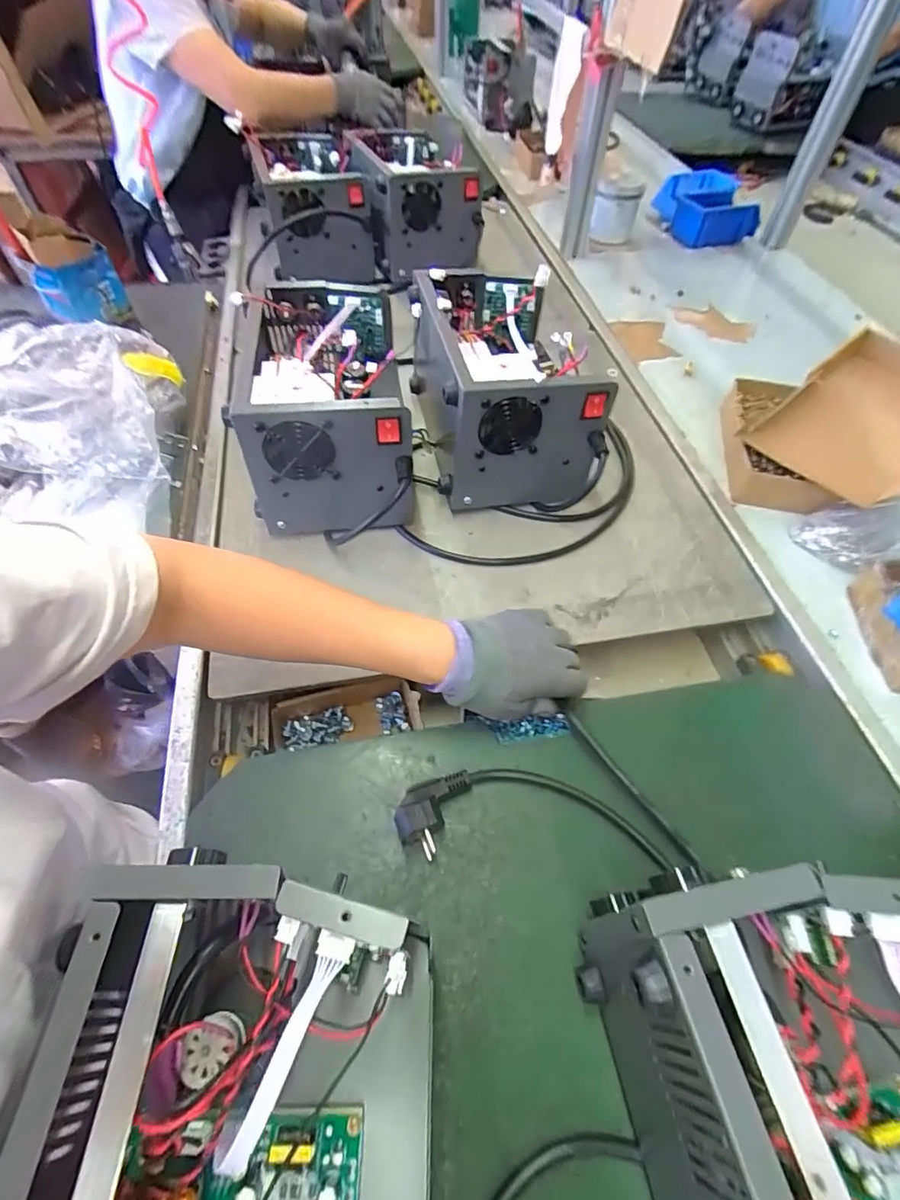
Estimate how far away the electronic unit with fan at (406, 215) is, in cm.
95.8
